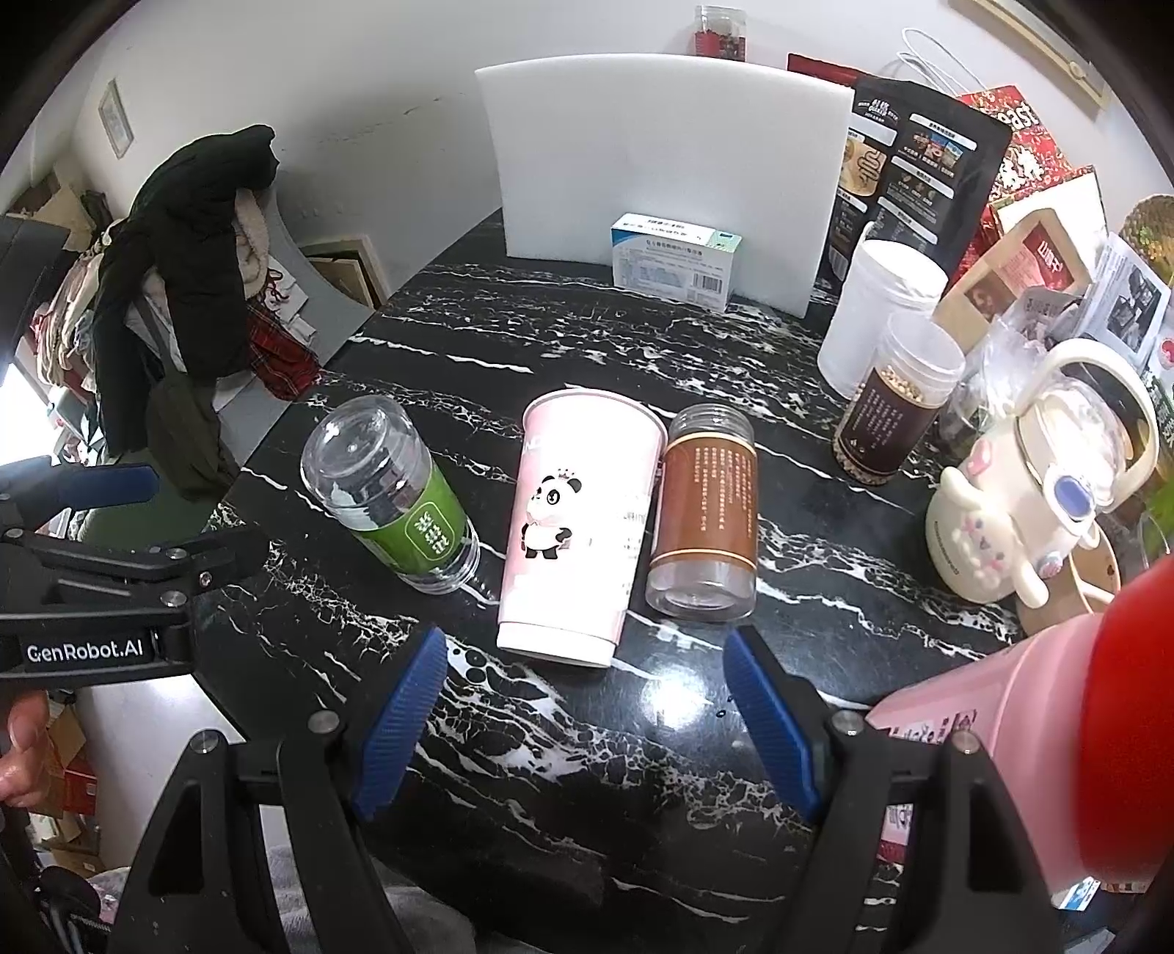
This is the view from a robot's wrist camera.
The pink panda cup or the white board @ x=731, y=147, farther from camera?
Farther: the white board
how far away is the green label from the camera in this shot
22 cm from the camera.
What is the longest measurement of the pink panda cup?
About 14 cm.
